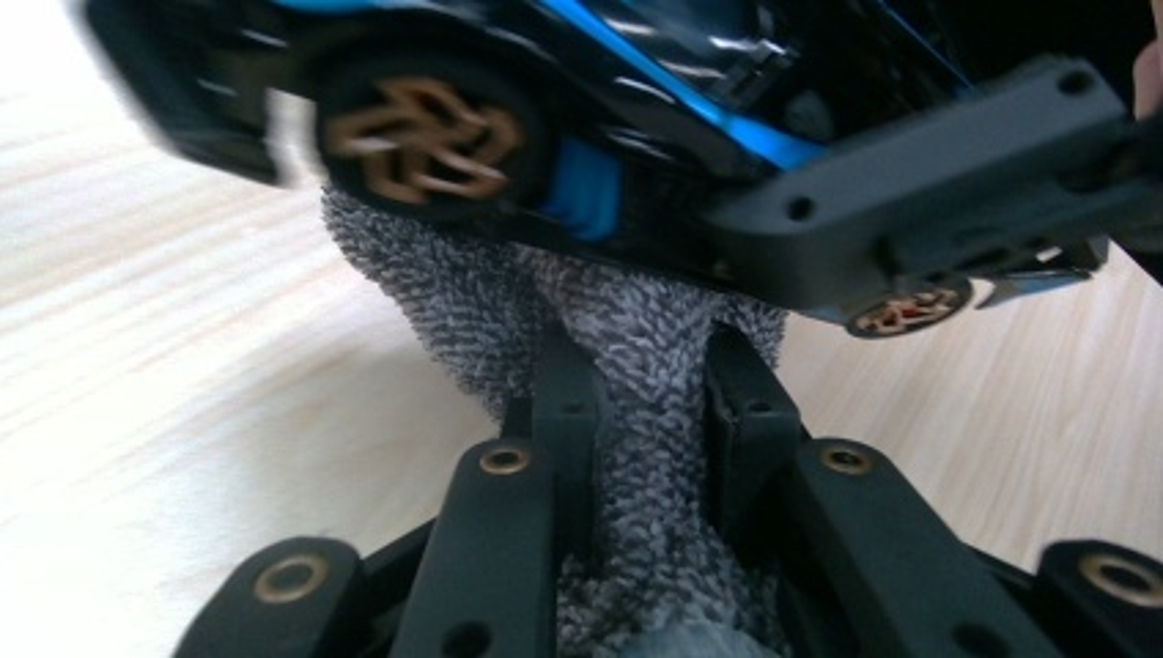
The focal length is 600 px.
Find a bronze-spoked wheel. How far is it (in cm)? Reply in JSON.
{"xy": [429, 130], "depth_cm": 5.1}
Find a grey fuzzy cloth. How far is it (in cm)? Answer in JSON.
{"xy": [481, 294], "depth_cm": 9.9}
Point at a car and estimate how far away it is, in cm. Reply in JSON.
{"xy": [549, 124], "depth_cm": 5.5}
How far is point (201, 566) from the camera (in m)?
0.125
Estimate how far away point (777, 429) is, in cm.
7.4
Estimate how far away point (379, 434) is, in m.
0.150
